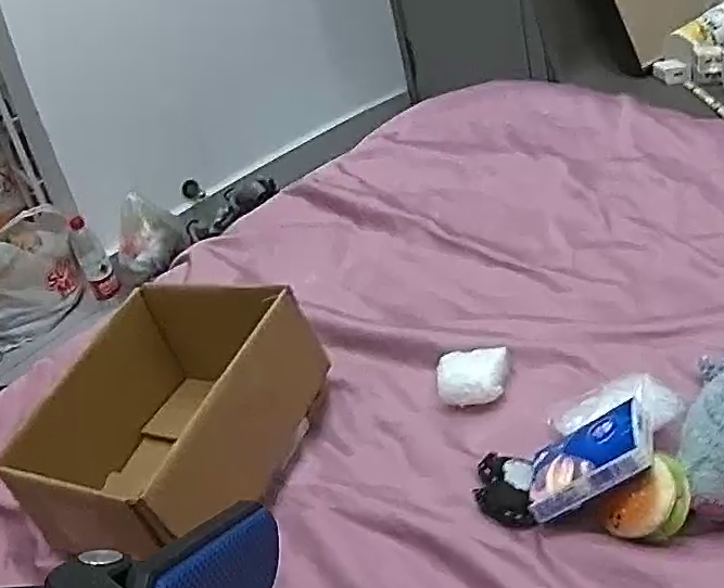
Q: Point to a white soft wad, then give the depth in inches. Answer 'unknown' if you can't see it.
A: (x=473, y=376), 20.7 in
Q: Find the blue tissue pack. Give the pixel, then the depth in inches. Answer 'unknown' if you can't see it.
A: (x=593, y=461), 15.9 in
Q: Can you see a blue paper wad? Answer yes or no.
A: No.
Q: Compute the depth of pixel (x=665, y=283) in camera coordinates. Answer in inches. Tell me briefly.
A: About 23.5 in from the camera.
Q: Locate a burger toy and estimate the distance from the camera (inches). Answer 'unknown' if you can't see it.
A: (x=650, y=510), 15.4 in
